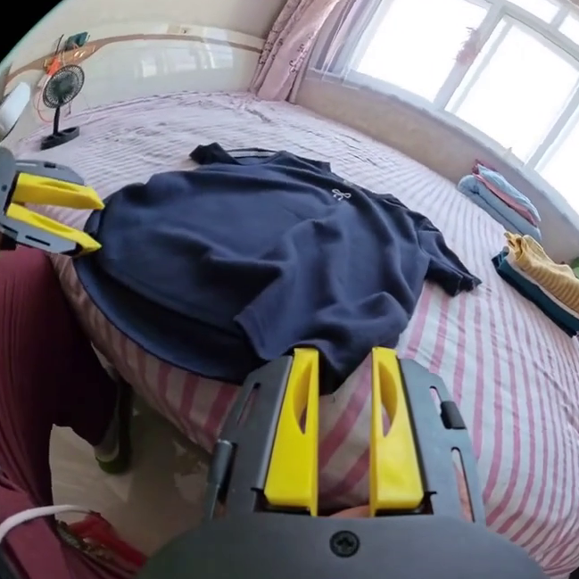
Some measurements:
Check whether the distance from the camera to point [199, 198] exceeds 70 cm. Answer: nope
